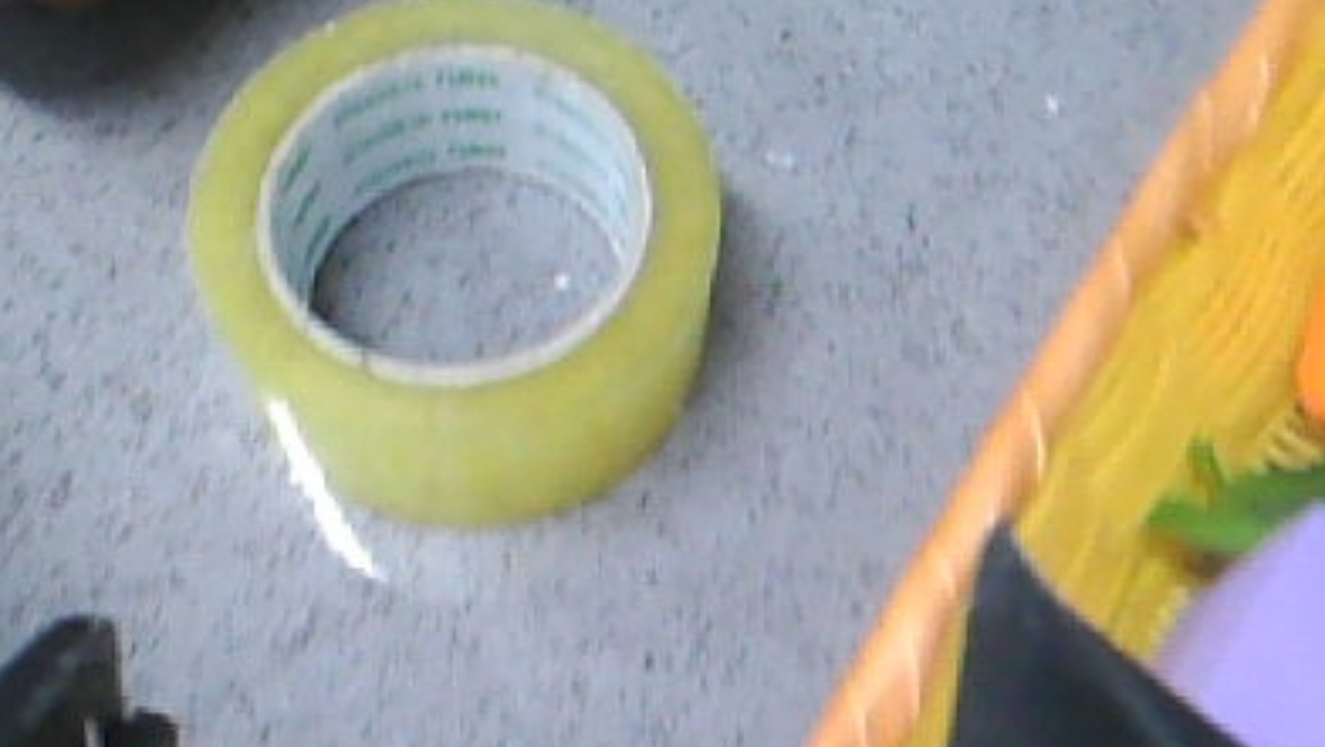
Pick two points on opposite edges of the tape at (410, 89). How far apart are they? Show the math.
True span: about 10.6 cm
Edge pixels: (194, 260), (714, 260)
Span in pixels = 714 - 194 = 520 px
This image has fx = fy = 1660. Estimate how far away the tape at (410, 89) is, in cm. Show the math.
Distance = focal length * true span / span in pixels = 1660 * 10.6 / 520 = 33.8 cm
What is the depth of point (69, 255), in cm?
39.6
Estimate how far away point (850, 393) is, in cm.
37.1
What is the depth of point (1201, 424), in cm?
33.3
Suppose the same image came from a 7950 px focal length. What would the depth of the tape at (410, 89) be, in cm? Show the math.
Distance = focal length * true span / span in pixels = 7950 * 10.6 / 520 = 162.1 cm
